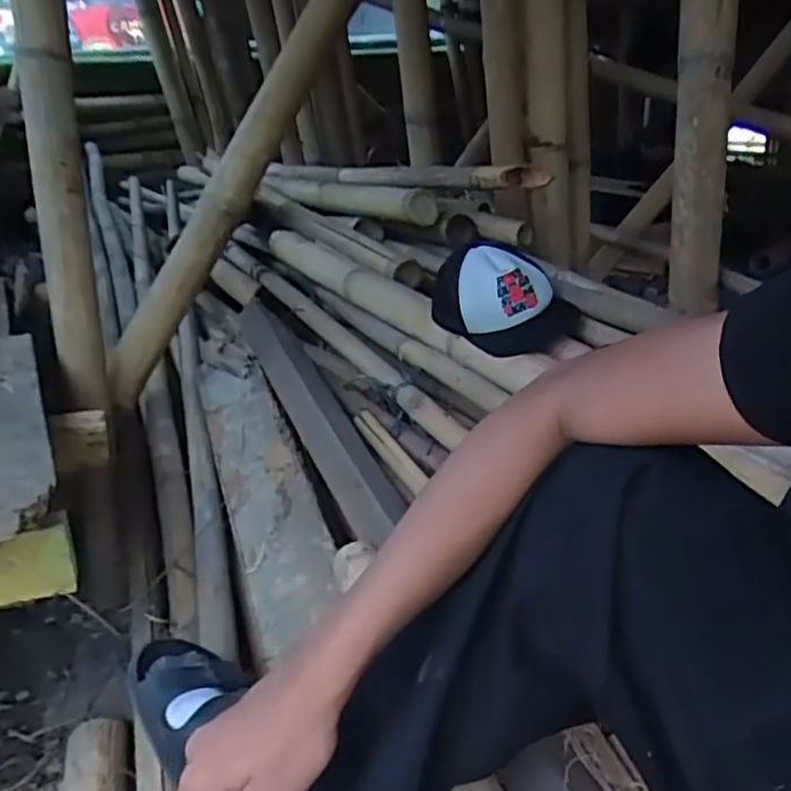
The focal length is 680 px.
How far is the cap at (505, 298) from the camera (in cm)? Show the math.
Endpoints: (444, 261), (573, 334)
Real size: about 23.7 cm
Apparent size = sqrt((573 - 444)^2 + (334 - 261)^2) = 148 px
Depth = focal length * real size / apparent size = 680 * 23.7 / 148 = 108.9 cm
